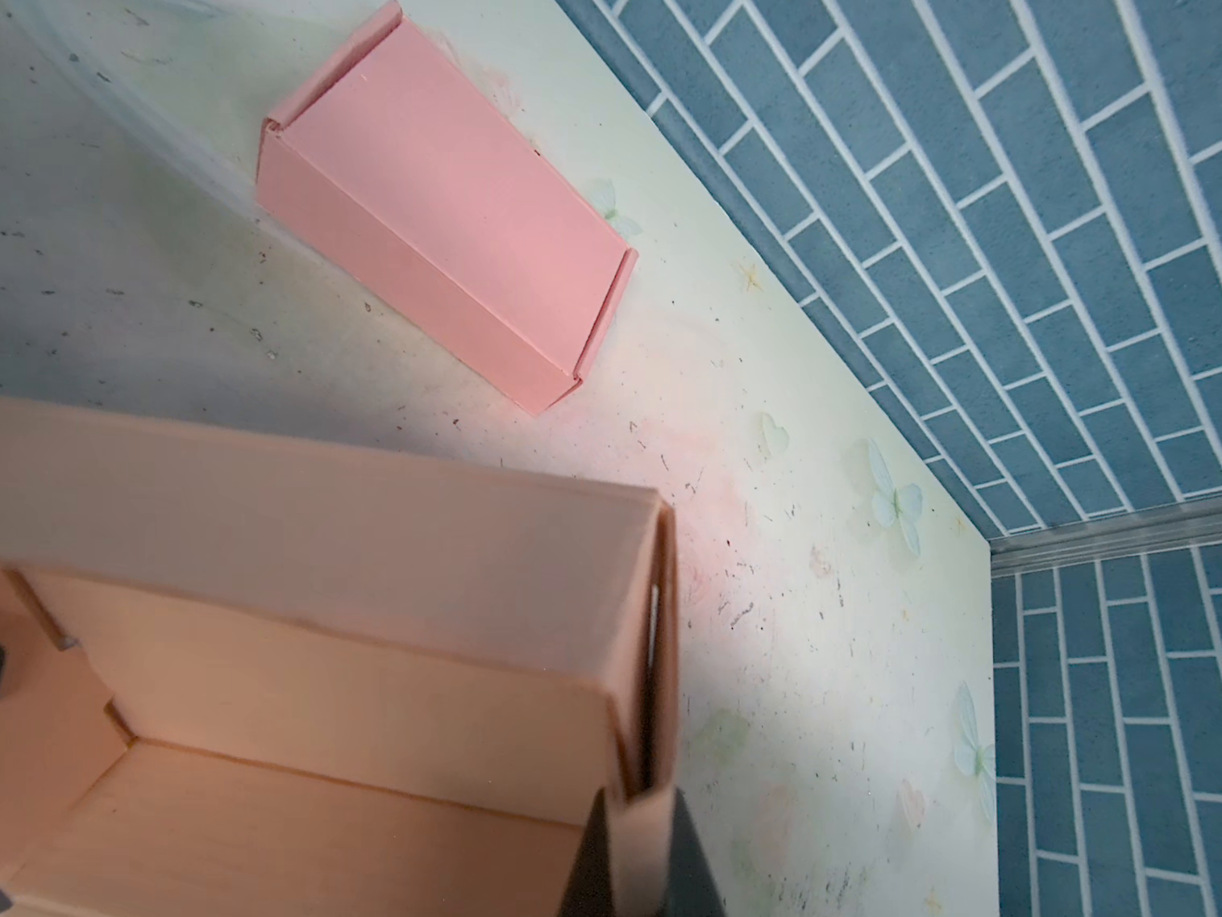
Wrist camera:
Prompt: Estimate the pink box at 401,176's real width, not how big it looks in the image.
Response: 4.3 in.

